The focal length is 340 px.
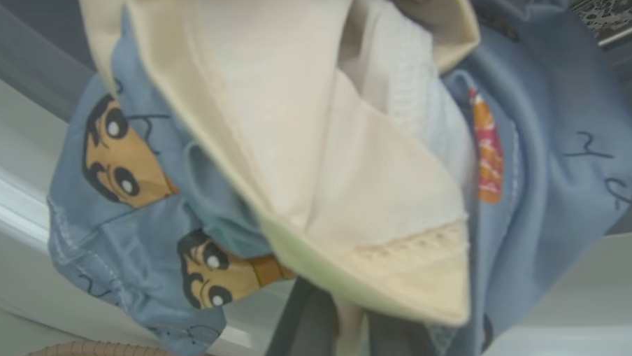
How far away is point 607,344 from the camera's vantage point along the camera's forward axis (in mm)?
132

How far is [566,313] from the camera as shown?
133 mm

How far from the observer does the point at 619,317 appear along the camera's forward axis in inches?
4.92

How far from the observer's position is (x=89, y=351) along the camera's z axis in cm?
24.9

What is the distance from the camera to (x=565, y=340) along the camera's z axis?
0.454 feet

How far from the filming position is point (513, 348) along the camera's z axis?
0.483ft

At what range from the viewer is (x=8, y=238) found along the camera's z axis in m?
0.16

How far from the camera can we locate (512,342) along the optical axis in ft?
0.48
